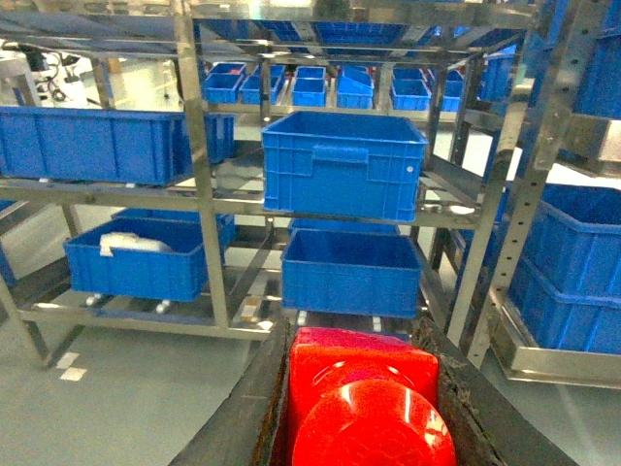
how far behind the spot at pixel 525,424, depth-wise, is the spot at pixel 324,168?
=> 68.7 centimeters
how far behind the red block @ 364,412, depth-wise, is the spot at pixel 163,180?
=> 91.0 centimeters
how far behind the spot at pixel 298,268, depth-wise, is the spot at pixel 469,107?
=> 22.8 centimeters
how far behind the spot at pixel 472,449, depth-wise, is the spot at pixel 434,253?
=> 163.5 centimeters
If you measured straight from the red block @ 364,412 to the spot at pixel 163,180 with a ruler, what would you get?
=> 100.5 centimeters
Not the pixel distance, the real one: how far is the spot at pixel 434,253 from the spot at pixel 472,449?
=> 170.8 centimeters
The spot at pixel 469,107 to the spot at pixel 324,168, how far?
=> 89.9 centimeters
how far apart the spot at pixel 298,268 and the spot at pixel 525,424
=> 110.1 centimeters
